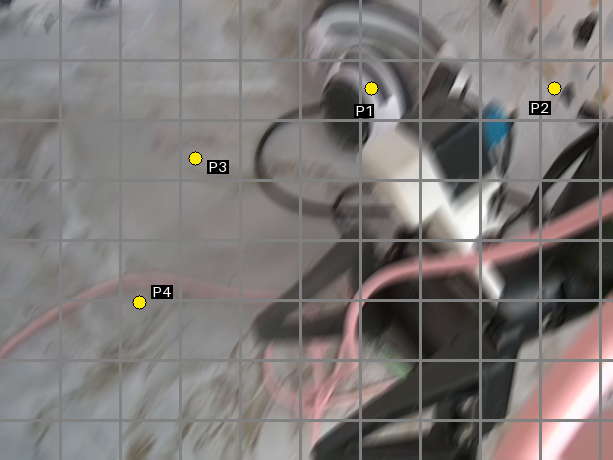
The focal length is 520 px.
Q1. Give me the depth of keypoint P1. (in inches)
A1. 20.0 inches.

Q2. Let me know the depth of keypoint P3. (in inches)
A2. 21.2 inches.

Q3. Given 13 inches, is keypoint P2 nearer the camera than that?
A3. No.

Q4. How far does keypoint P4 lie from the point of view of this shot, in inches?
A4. 17.9 inches.

